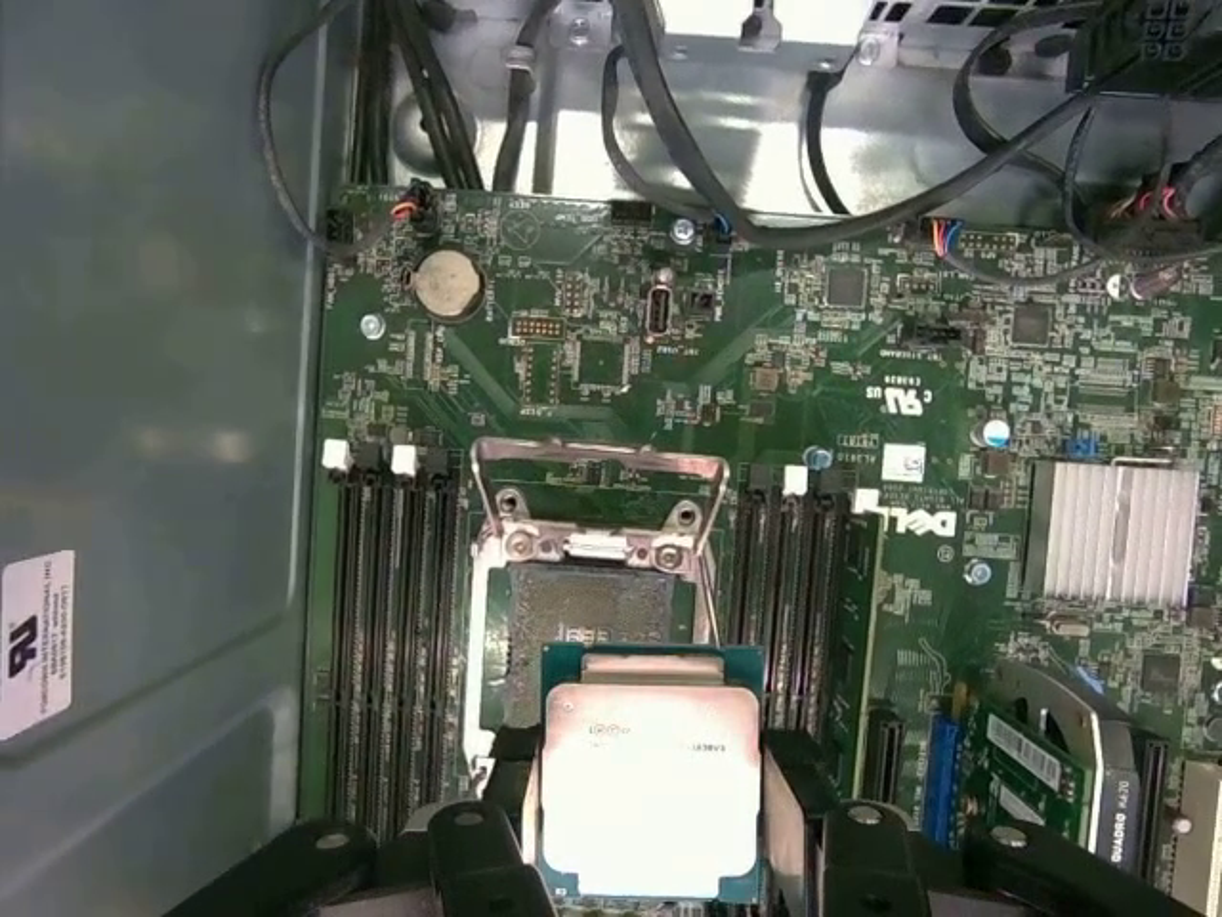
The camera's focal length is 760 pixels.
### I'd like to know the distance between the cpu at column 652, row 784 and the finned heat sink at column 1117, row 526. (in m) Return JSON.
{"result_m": 0.179}

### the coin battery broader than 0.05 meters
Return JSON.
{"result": false}

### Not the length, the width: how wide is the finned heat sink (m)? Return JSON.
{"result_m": 0.050}

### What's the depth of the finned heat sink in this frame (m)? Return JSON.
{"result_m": 0.231}

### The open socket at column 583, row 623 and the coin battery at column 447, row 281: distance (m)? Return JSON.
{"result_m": 0.115}

